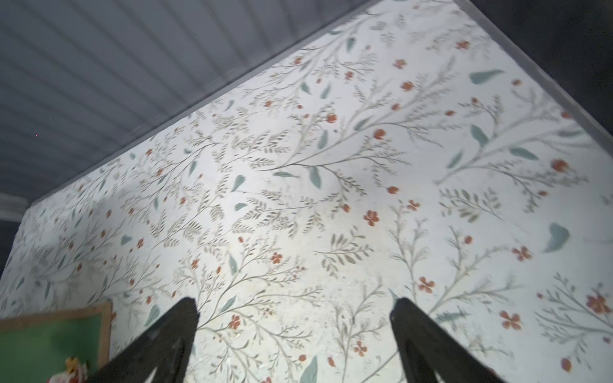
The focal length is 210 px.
sensor-to-point at (426, 200) distance: 23.2 cm
sensor-to-point at (153, 211) distance: 39.8 cm
sensor-to-point at (460, 207) distance: 21.8 cm
